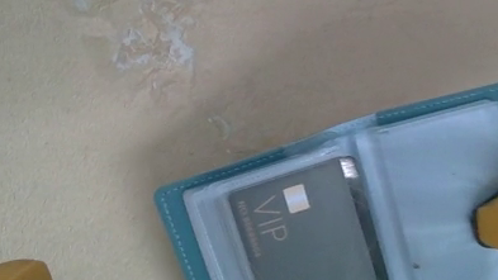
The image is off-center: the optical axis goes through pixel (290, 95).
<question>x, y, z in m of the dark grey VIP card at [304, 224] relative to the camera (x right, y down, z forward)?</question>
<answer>(0.006, 0.053, 0.203)</answer>
